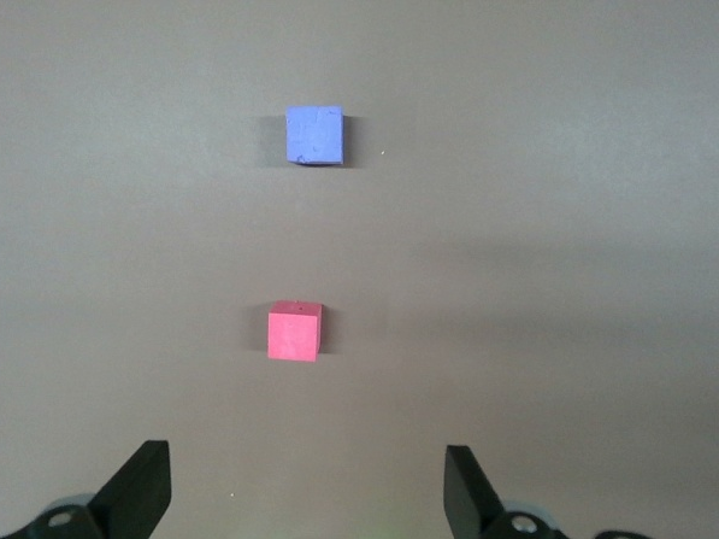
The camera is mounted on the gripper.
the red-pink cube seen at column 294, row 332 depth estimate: 57.1 centimeters.
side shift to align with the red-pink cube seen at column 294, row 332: Left by 4.3 centimeters.
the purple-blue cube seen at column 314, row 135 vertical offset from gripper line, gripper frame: Up by 20.7 centimeters.
